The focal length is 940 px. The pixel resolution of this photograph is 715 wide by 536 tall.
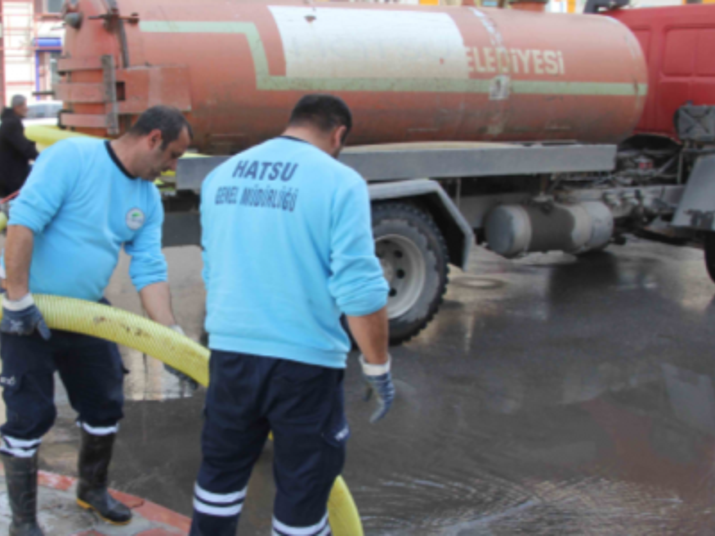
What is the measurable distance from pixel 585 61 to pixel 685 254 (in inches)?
167

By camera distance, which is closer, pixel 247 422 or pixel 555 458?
pixel 247 422

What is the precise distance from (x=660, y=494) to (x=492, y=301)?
4.13 m

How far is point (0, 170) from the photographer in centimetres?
949

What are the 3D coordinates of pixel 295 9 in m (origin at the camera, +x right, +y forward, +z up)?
(-0.44, 6.72, 1.85)

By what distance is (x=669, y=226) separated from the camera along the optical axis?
9.08 meters

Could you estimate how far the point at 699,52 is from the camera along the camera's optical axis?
8.73 m

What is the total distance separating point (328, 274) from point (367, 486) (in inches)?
70.6

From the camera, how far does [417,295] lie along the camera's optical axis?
271 inches

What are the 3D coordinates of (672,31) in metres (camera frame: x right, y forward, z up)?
(2.89, 8.86, 2.18)

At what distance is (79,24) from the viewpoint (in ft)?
20.6

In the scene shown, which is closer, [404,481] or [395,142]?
[404,481]

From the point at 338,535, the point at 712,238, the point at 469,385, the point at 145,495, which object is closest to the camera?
the point at 338,535

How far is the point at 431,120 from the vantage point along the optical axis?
7.21 metres

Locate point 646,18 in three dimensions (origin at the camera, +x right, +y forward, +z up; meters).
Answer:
(2.72, 9.10, 2.36)

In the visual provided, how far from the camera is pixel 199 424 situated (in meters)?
5.08

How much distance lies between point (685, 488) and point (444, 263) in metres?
2.87

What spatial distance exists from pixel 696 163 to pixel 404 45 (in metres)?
3.40

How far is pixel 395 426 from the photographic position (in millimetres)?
5213

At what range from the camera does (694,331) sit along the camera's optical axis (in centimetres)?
754

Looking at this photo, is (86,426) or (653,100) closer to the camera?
(86,426)

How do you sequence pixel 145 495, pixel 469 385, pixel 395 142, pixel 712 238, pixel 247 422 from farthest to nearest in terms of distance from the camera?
pixel 712 238 > pixel 395 142 > pixel 469 385 > pixel 145 495 > pixel 247 422

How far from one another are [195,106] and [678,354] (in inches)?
150
